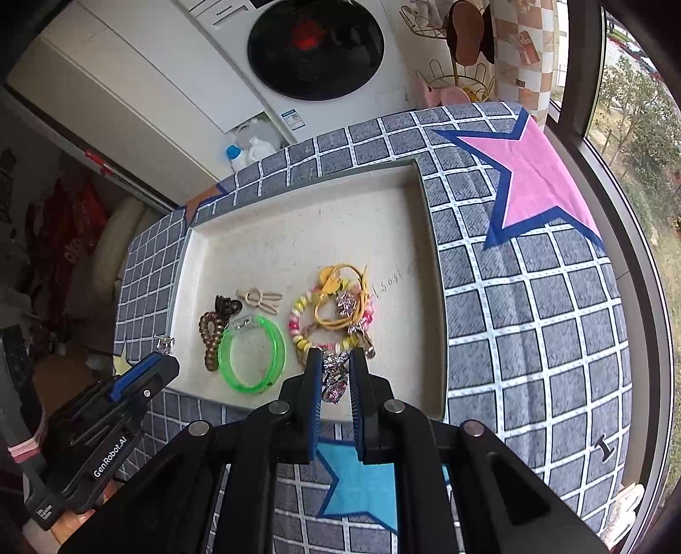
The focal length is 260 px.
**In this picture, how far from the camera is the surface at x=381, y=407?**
7.5 centimetres.

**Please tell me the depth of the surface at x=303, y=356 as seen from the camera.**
21.2 centimetres.

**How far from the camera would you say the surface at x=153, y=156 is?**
69.8 centimetres.

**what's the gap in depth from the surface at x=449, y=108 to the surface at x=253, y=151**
71.8 centimetres.

